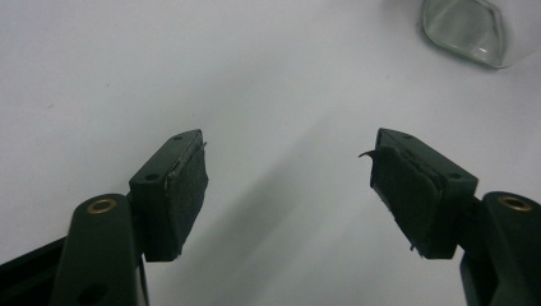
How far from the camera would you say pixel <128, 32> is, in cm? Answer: 16.6 cm.
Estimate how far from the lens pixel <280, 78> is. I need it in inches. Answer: About 6.8 in from the camera.
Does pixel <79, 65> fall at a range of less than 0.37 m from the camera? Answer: yes
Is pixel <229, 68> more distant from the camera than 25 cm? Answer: no
